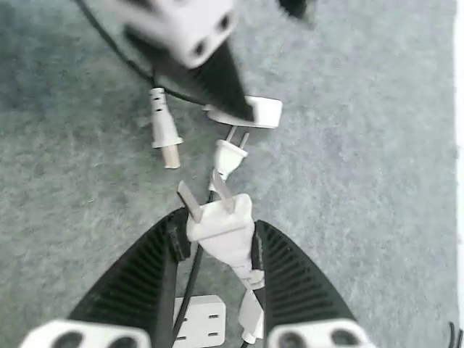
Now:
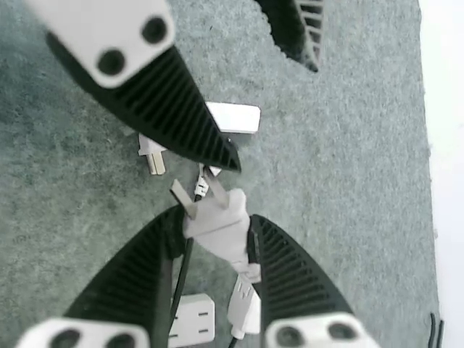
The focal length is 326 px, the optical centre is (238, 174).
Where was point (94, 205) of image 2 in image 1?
[105, 198]
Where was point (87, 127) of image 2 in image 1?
[101, 117]
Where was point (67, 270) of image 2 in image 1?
[76, 265]
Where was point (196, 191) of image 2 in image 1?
[210, 187]
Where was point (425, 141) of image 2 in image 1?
[454, 142]
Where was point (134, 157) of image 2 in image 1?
[148, 149]
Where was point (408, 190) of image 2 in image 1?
[432, 193]
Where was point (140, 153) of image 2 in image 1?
[154, 145]
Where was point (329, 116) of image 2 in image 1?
[353, 113]
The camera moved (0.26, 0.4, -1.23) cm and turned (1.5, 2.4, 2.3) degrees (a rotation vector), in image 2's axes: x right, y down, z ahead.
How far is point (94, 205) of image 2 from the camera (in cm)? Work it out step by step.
Match in image 1: (105, 198)
Lens distortion: small
Corrected for the turn = (105, 198) rotated by (-1.5, -2.4, -2.3) degrees = (90, 213)
Disparity in y = 213 - 205 = 8 px, too small to triangulate
Depth ≈ 21.8 cm
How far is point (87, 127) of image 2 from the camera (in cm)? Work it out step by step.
Match in image 1: (101, 117)
Lens distortion: small
Corrected for the turn = (101, 117) rotated by (-1.5, -2.4, -2.3) degrees = (83, 131)
Disparity in x = 83 - 87 = -4 px, too small to triangulate
Depth ≈ 21.8 cm
